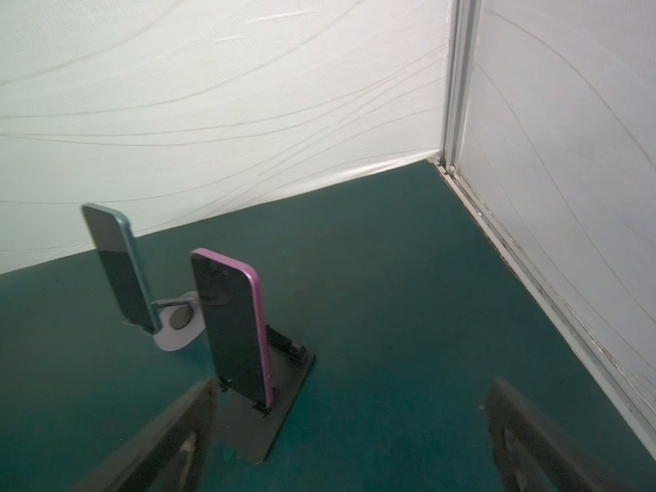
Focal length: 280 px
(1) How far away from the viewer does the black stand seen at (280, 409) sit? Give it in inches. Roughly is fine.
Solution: I'd estimate 12 inches.
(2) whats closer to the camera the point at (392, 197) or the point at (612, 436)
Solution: Looks like the point at (612, 436).
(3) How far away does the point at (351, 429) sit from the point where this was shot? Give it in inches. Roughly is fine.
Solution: Maybe 11 inches.
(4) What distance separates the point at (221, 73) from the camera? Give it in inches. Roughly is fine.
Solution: The camera is 16 inches from the point at (221, 73).
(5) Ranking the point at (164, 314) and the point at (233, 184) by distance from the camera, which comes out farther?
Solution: That would be the point at (233, 184).
